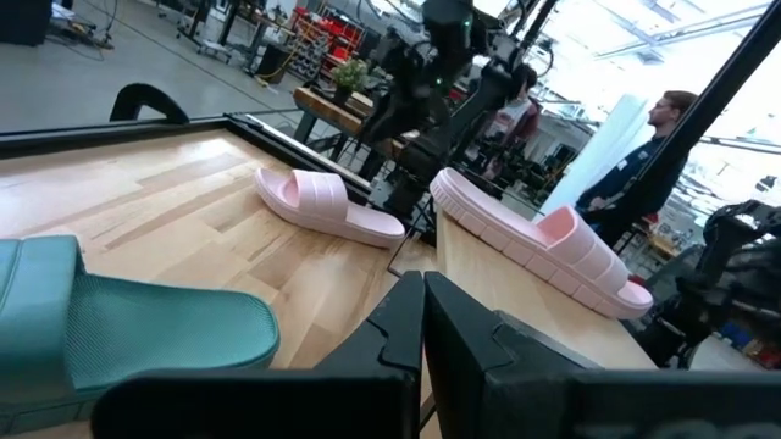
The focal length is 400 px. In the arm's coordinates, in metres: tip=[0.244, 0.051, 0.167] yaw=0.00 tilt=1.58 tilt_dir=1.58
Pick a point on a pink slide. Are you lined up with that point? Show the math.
Pink slide: at (305, 195)
Going straight down, the gripper lands: below the picture
Error right in the picture ≈ -0.073 m
Error up in the picture ≈ 0.421 m
Picture right, in the arm's axes = (cos(yaw), sin(yaw)) = (cos(0.00), sin(0.00)) = (1.000, 0.000)
Picture up, in the arm's axes = (-sin(yaw), cos(yaw)) = (0.000, 1.000)
Move = error right * picture right + error up * picture up = -0.073 * (1.000, 0.000) + 0.421 * (0.000, 1.000) = (-0.073, 0.421) m
Goal = tip + move = (0.244, 0.051) + (-0.073, 0.421) = (0.171, 0.472) m
Length of the move = sqrt((-0.073)^2 + 0.421^2) = 0.427 m
Lined up (within 0.02 m)? 0.427 >= 0.02, so no
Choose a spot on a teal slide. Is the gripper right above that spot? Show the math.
Teal slide: at (95, 328)
Going straight down, the gripper lands: below the picture
Error right in the picture ≈ -0.127 m
Error up in the picture ≈ 0.104 m
Picture right, in the arm's axes = (cos(yaw), sin(yaw)) = (cos(0.00), sin(0.00)) = (1.000, 0.000)
Picture up, in the arm's axes = (-sin(yaw), cos(yaw)) = (0.000, 1.000)
Move = error right * picture right + error up * picture up = -0.127 * (1.000, 0.000) + 0.104 * (0.000, 1.000) = (-0.127, 0.104) m
Goal = tip + move = (0.244, 0.051) + (-0.127, 0.104) = (0.117, 0.155) m
Length of the move = sqrt((-0.127)^2 + 0.104^2) = 0.164 m
Lined up (within 0.02 m)? 0.164 >= 0.02, so no
